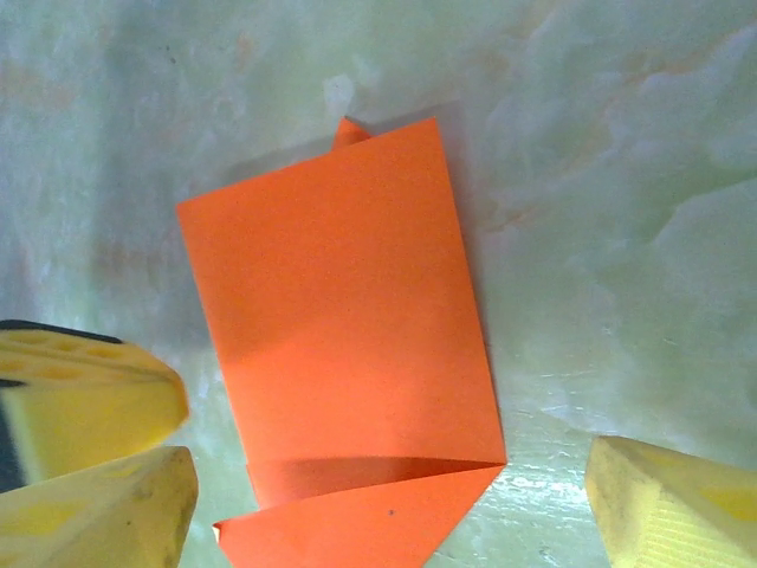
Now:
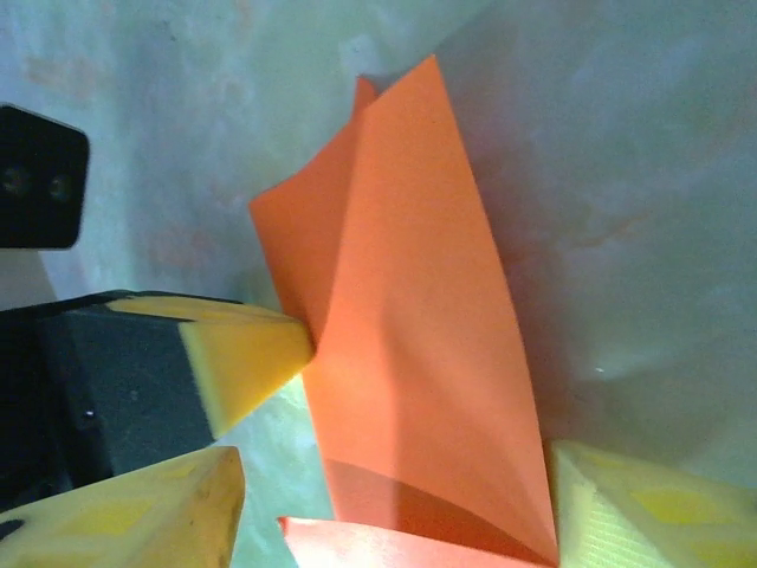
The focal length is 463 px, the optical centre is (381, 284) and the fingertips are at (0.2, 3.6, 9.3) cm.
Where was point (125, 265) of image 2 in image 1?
[82, 262]
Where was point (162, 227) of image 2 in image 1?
[134, 224]
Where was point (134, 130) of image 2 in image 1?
[116, 134]
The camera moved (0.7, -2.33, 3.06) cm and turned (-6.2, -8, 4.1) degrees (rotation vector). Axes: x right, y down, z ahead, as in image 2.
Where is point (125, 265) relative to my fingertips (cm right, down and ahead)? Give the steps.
Same point in image 1: (82, 262)
Lens distortion: small
With the camera's turn undone = (82, 262) rotated by (6.2, 8, -4.1) degrees = (162, 233)
Shift in x = 162 - 125 = 37 px
Pixels from centre = 162 - 381 = -219 px
Depth = (focal length * move right - pixels from centre * move ahead) / shift = (463 * 0.7 - (-219) * 3.06) / 37 = (324.1 - (-670.14)) / 37 = 994.24 / 37 = 26.9 cm
Right of the camera = (x - centre x) * depth / focal length = (125 - 381) * 26.9 / 463 = -14.9 cm
Down from the camera = (y - centre y) * depth / focal length = (265 - 284) * 26.9 / 463 = -1.1 cm
From the fingertips = (right, down, depth) - fingertips = (-14.9, -1.1, 26.9) - (0.2, 3.6, 9.3) = (-15.1, -4.7, 17.6) cm
Between the fingers? no
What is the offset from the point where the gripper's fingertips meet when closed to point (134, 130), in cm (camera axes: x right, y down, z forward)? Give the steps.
Same point in image 1: (116, 134)
Lens distortion: small
With the camera's turn undone = (116, 134) rotated by (6.2, 8, -4.1) degrees = (177, 106)
Shift in x = 177 - 134 = 43 px
Pixels from centre = 177 - 381 = -204 px
Depth = (focal length * move right - pixels from centre * move ahead) / shift = (463 * 0.7 - (-204) * 3.06) / 43 = (324.1 - (-624.24)) / 43 = 948.34 / 43 = 22.1 cm
Right of the camera ≈ -12.0 cm
Down from the camera ≈ -7.4 cm
From the fingertips = (right, down, depth) - fingertips = (-12.0, -7.4, 22.1) - (0.2, 3.6, 9.3) = (-12.2, -11.0, 12.8) cm
Between the fingers? no
